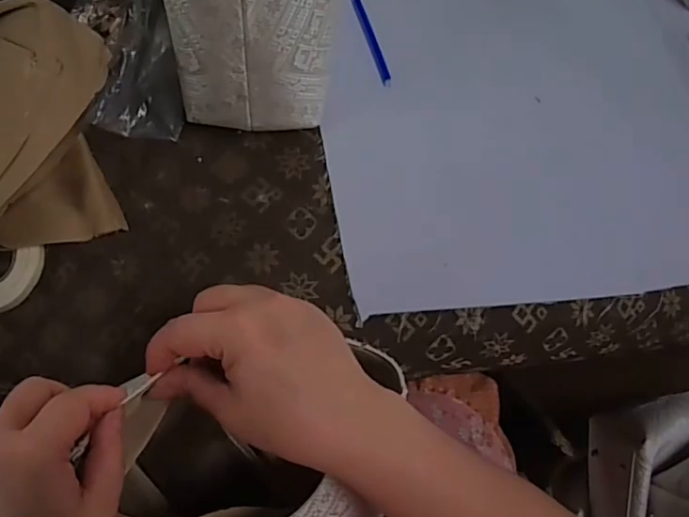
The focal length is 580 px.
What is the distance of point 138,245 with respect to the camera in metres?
0.375

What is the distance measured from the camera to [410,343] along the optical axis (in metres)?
0.381

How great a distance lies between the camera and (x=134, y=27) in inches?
15.48

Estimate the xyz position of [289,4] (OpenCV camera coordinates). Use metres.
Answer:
(-0.023, -0.140, 0.299)

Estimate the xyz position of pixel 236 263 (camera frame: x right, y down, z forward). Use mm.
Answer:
(-72, 3, 379)

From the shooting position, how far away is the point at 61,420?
9.23 inches

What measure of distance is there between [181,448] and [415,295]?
0.626 ft

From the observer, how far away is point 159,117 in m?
0.392

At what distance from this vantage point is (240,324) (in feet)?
0.880

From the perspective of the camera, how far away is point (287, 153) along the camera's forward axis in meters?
0.409

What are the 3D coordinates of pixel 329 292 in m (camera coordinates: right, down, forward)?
(-0.010, 0.022, 0.382)

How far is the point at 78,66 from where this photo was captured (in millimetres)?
331

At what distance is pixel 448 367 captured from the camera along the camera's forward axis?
1.336 ft
